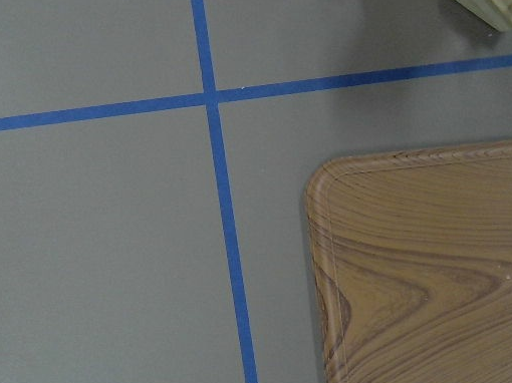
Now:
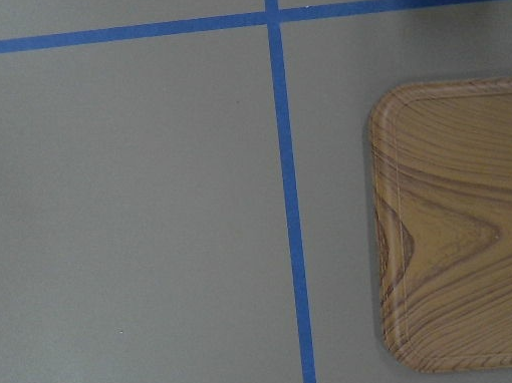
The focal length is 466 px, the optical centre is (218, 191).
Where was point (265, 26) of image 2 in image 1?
[204, 106]
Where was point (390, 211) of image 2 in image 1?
[327, 278]
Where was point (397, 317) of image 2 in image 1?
[339, 379]
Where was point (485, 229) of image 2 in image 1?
[415, 291]
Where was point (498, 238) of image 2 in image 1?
[427, 299]
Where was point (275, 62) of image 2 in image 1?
[215, 140]
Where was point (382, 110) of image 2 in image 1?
[316, 184]
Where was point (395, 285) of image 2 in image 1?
[335, 349]
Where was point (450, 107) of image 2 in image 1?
[377, 180]
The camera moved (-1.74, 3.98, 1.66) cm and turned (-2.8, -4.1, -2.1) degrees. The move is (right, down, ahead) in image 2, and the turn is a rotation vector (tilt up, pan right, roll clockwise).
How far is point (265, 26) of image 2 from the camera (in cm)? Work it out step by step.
Match in image 1: (204, 106)
Lens distortion: small
With the camera's turn undone = (204, 106) rotated by (2.8, 4.1, 2.1) degrees = (241, 82)
Disparity in y = 82 − 26 = 56 px
Pixels from centre = 82 − 191 = -109 px
Depth = (focal length × move down − pixels from centre × move ahead) / disparity = (466 × 3.98 − (-109) × 1.66) / 56 = (1854.68 − (-180.94)) / 56 = 2035.62 / 56 = 36.4 cm
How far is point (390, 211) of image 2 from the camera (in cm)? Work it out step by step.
Match in image 1: (327, 278)
Lens distortion: small
With the camera's turn undone = (327, 278) rotated by (2.8, 4.1, 2.1) degrees = (359, 261)
Disparity in y = 261 − 211 = 50 px
Pixels from centre = 261 − 191 = 70 px
Depth = (focal length × move down − pixels from centre × move ahead) / disparity = (466 × 3.98 − 70 × 1.66) / 50 = (1854.68 − 116.2) / 50 = 1738.48 / 50 = 34.8 cm
